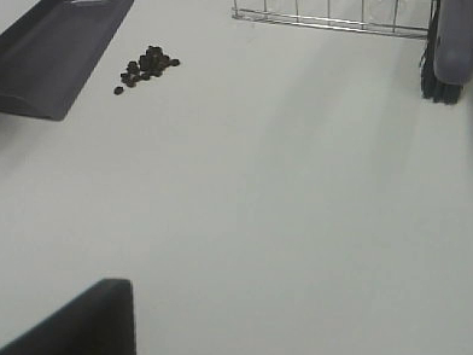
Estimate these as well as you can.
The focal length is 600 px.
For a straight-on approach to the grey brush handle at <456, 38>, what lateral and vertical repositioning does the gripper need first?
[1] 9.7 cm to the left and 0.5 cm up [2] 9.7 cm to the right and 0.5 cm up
[2] 9.7 cm to the right and 0.5 cm up

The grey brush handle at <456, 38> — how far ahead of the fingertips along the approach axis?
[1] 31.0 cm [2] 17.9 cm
[1] 31.0 cm

